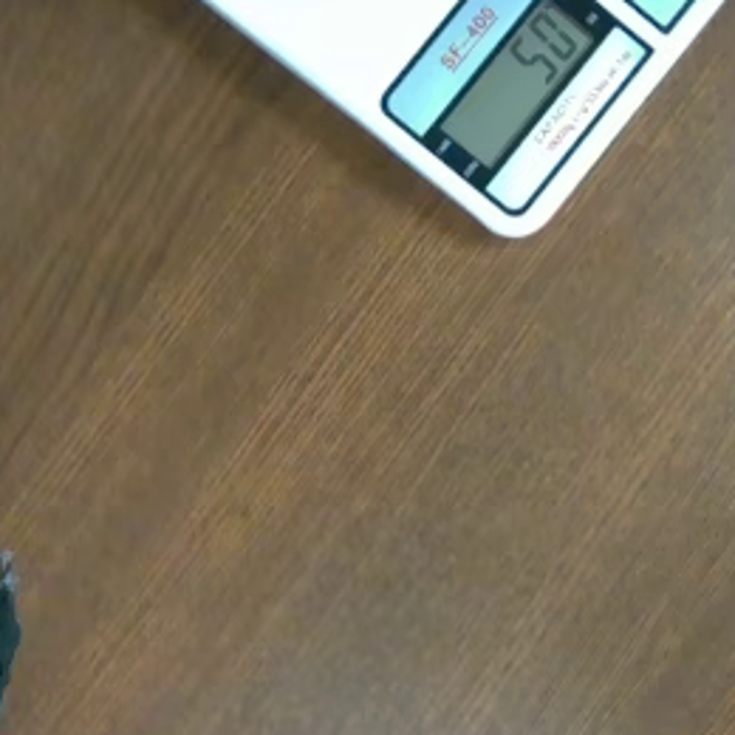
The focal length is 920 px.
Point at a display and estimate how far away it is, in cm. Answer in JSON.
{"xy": [541, 55], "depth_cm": 28.1}
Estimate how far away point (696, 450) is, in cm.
29.2
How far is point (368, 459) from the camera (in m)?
0.295
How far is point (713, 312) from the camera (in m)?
0.294
